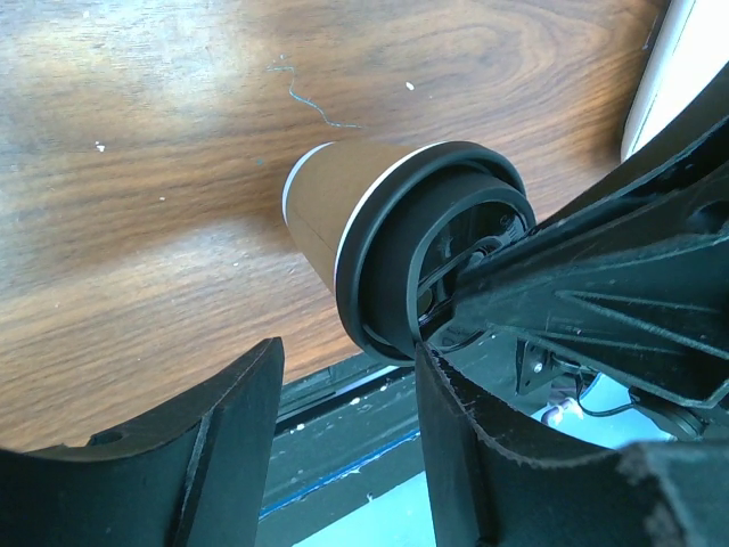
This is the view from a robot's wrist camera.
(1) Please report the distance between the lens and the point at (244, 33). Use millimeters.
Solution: 188
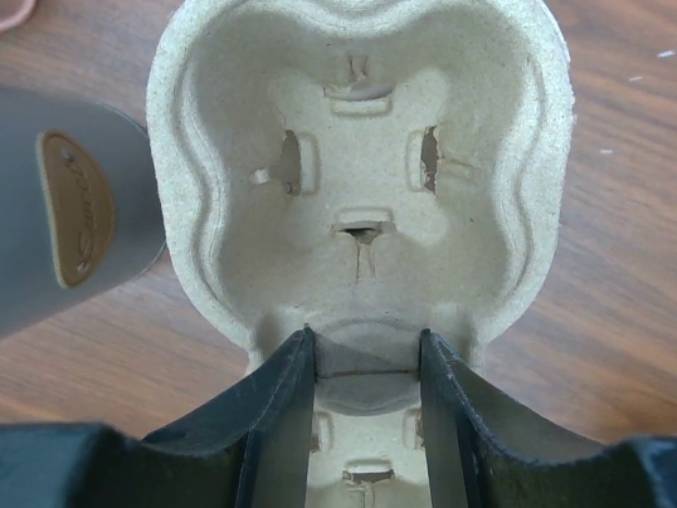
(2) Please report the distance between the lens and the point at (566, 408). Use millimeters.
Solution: 280
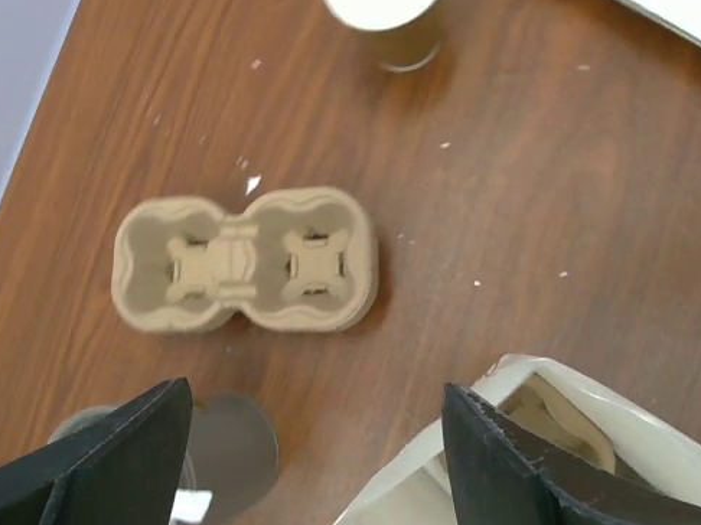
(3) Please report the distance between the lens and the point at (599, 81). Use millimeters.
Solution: 447
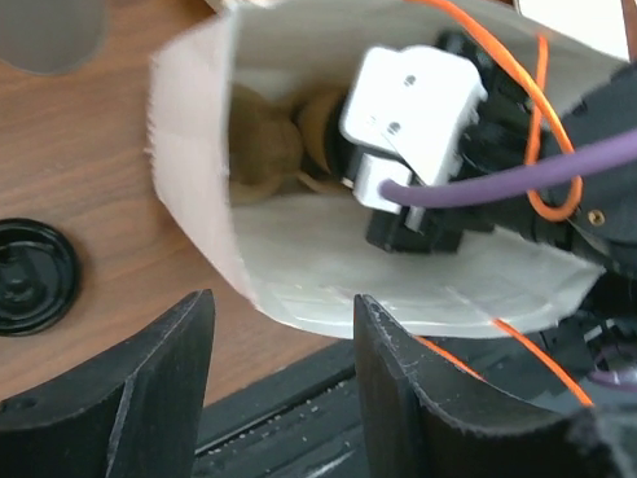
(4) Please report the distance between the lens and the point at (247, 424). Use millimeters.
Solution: 453
